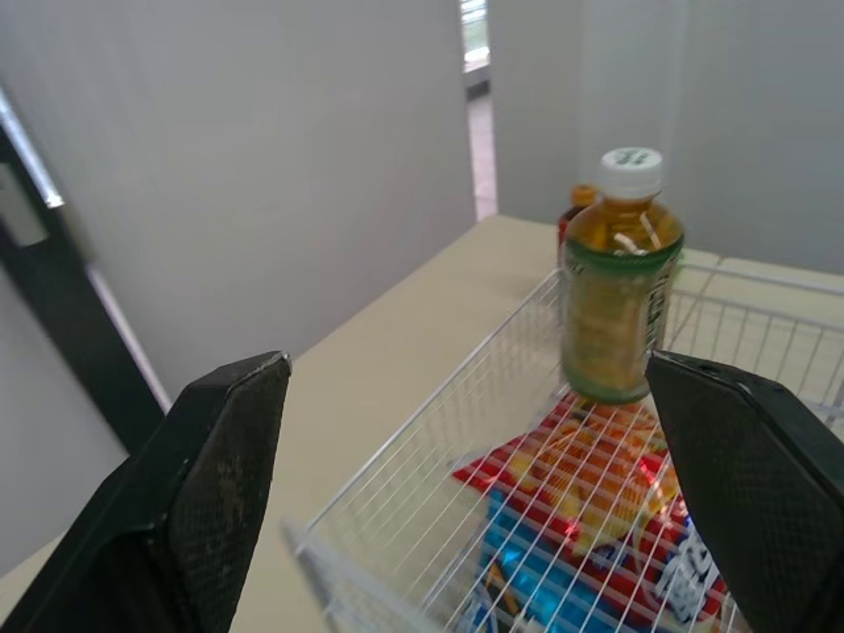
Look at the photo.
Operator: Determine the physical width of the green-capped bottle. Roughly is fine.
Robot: 0.05 m
